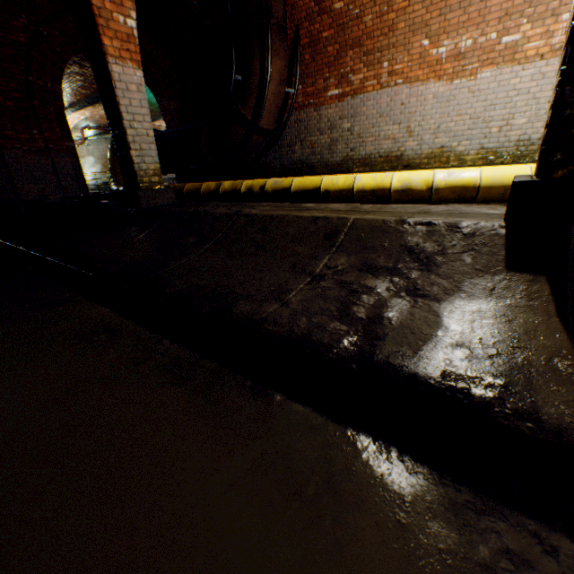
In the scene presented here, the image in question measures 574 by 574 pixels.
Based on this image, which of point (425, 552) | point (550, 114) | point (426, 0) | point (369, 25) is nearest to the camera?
point (425, 552)

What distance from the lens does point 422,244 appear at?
1.82m

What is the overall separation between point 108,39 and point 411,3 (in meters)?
5.35

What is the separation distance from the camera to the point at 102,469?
3.03 feet

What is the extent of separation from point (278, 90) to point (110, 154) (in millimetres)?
5896

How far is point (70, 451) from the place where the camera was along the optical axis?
0.99 metres

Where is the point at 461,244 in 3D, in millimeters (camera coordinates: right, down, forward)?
(1040, -254, 1711)

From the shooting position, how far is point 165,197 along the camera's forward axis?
14.9ft

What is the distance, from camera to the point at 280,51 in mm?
6352

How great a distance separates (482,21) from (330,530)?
7.53m

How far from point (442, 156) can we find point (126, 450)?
720 centimetres

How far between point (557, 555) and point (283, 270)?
5.57 ft

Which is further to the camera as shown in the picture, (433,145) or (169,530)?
(433,145)

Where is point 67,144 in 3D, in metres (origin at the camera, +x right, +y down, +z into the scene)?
(-5.63, -3.65, 7.37)

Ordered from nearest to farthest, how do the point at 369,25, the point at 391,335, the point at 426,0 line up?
the point at 391,335, the point at 426,0, the point at 369,25

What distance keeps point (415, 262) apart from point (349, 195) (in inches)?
101

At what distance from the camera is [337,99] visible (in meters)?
6.92

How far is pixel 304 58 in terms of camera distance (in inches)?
273

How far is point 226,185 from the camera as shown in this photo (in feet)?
16.6

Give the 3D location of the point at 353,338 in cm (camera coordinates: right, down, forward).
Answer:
(30, 23, 129)

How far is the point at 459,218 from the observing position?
194cm

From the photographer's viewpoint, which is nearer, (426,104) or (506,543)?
(506,543)

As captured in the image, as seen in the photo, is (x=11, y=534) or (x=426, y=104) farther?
(x=426, y=104)
